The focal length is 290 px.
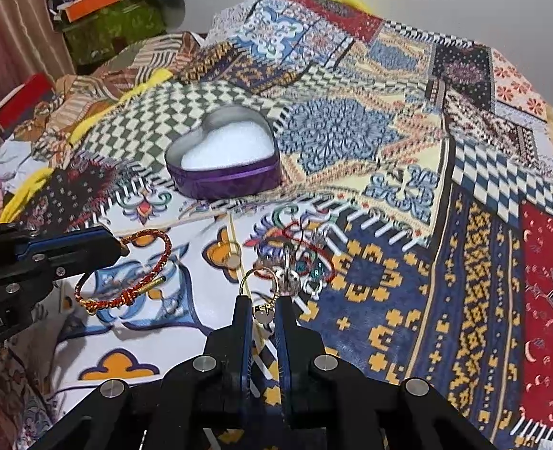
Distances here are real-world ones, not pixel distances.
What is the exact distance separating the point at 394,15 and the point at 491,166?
119.7 centimetres

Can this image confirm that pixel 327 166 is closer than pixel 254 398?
No

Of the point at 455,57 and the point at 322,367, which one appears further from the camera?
the point at 455,57

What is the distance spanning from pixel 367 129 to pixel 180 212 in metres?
0.191

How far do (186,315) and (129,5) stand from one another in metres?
1.660

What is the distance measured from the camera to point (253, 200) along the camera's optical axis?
235 millimetres

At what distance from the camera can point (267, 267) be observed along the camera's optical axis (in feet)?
0.531

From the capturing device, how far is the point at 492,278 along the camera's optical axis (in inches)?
6.34

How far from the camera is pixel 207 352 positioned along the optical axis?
0.081 m

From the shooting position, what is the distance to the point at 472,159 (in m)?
0.219

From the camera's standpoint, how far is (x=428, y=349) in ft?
0.403

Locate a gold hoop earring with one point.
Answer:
(258, 283)

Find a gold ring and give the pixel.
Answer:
(233,254)

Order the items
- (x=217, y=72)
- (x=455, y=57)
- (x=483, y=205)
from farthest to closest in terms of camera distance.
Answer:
(x=455, y=57) > (x=217, y=72) > (x=483, y=205)

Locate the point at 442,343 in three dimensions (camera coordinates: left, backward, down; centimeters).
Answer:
(-8.5, -12.4, 5.9)

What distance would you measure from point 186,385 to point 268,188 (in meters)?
0.194

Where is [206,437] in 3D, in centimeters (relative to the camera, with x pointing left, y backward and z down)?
(2.7, -9.5, 8.6)

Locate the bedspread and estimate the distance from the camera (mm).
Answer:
(482, 252), 175 mm

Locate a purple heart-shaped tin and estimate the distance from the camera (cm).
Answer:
(227, 161), 24.1 cm

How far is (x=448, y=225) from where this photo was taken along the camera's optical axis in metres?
0.180

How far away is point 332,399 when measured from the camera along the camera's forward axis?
65mm
